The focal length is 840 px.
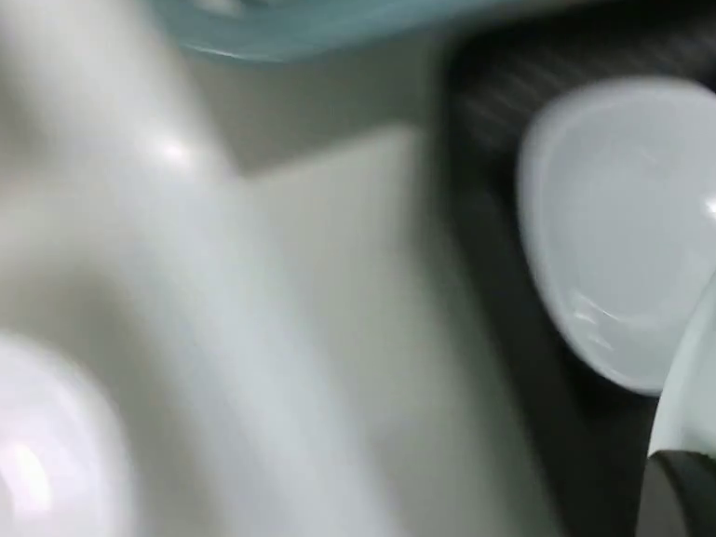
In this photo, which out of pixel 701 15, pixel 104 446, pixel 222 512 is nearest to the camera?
pixel 104 446

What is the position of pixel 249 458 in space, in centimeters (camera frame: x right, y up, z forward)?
(-4.3, -7.6, 33.4)

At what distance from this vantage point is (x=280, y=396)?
34.0 centimetres

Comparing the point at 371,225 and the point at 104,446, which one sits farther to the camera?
the point at 371,225

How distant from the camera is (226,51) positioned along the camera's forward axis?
25.5 centimetres

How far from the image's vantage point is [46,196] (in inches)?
12.32

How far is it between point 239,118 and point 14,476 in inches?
6.30

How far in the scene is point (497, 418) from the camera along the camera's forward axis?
366 millimetres

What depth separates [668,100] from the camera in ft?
1.272

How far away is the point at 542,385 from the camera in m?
0.342

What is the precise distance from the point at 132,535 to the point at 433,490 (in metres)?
0.144

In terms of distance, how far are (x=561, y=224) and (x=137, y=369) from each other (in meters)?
0.184

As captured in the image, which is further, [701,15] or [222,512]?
[701,15]

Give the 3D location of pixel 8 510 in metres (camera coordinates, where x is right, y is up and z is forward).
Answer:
(-0.108, -0.075, 0.262)

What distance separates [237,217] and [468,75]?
0.388ft

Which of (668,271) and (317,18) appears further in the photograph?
(668,271)

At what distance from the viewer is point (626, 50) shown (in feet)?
1.302

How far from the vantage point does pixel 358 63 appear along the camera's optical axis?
0.361m

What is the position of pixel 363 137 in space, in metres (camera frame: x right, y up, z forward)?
(0.002, 0.056, 0.359)

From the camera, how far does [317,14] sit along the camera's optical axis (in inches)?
10.46

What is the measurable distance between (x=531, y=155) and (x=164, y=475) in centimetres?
20.1

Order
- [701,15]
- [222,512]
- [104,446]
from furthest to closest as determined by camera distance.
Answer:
[701,15] → [222,512] → [104,446]

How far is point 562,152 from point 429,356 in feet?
0.349
